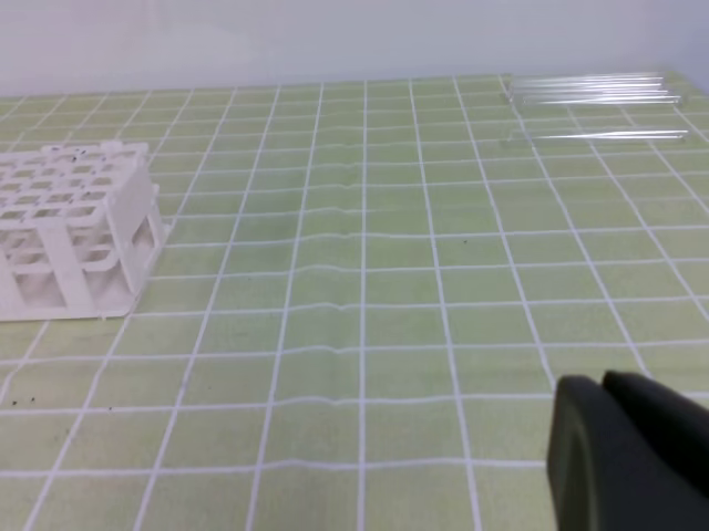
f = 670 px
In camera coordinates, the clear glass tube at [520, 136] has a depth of 59.0cm.
